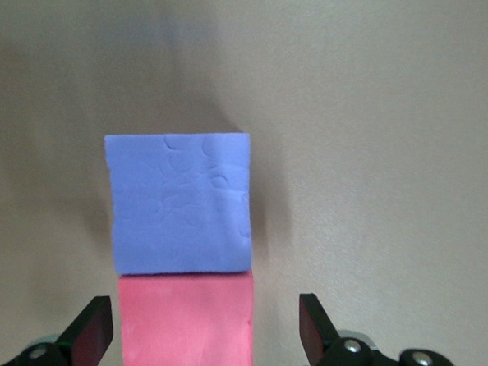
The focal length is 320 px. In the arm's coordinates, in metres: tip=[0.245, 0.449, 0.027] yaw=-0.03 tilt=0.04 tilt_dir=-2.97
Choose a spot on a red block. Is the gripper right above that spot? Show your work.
Red block: pixel (185, 332)
Going straight down, the gripper lands at: (206, 298)
Error right in the image ~ -0.006 m
Error up in the image ~ -0.002 m
Image right, in the arm's axes = (cos(yaw), sin(yaw)) = (cos(-0.03), sin(-0.03)) = (1.000, -0.030)
Image up, in the arm's axes = (-sin(yaw), cos(yaw)) = (0.030, 1.000)
Move = error right * image right + error up * image up = -0.006 * (1.000, -0.030) + (-0.002) * (0.030, 1.000) = (-0.006, -0.002) m
Target = tip + move = (0.245, 0.449) + (-0.006, -0.002) = (0.239, 0.447) m
Length of the move = sqrt((-0.006)**2 + (-0.002)**2) = 0.006 m
Lined up (within 0.02 m)? 0.006 < 0.02, so yes
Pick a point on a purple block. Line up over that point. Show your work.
Purple block: pixel (180, 204)
Going straight down, the gripper lands at: (206, 298)
Error right in the image ~ -0.007 m
Error up in the image ~ 0.054 m
Image right, in the arm's axes = (cos(yaw), sin(yaw)) = (cos(-0.03), sin(-0.03)) = (1.000, -0.030)
Image up, in the arm's axes = (-sin(yaw), cos(yaw)) = (0.030, 1.000)
Move = error right * image right + error up * image up = -0.007 * (1.000, -0.030) + 0.054 * (0.030, 1.000) = (-0.005, 0.054) m
Target = tip + move = (0.245, 0.449) + (-0.005, 0.054) = (0.240, 0.503) m
Length of the move = sqrt((-0.005)**2 + 0.054**2) = 0.054 m
Already lined up (within 0.02 m)? 0.054 >= 0.02, so no
